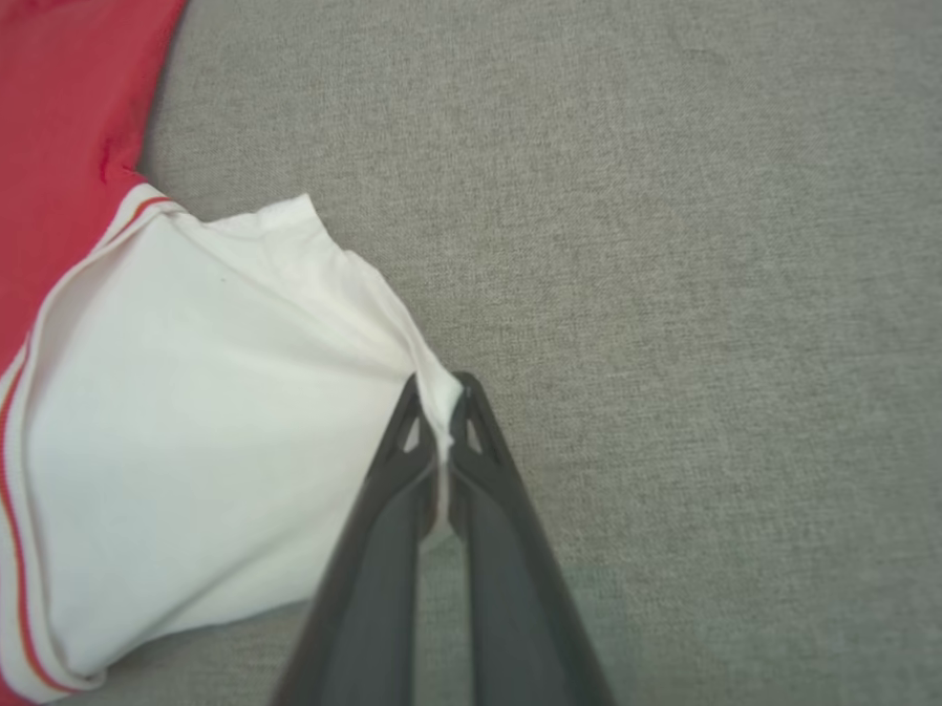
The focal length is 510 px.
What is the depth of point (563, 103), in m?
0.182
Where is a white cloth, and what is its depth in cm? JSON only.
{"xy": [231, 348], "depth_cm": 15.0}
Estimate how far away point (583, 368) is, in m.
0.146
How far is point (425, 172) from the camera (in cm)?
17.9
